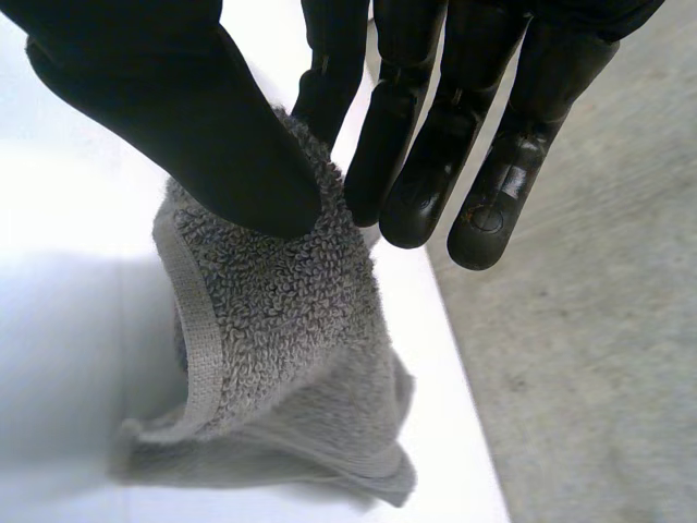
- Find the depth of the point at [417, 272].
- 685 mm
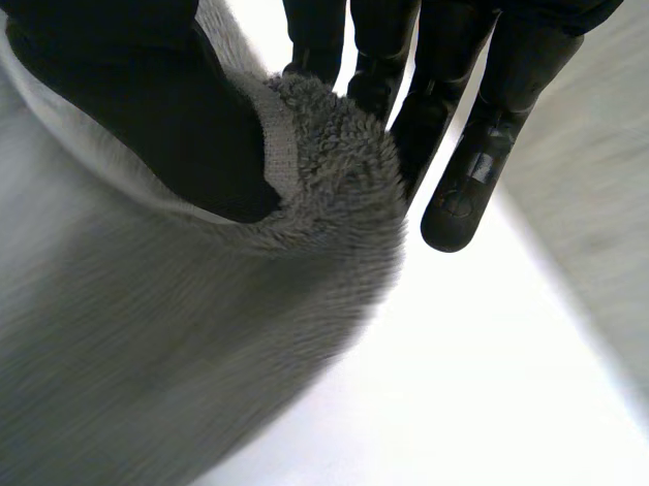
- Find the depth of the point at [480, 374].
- 382 mm
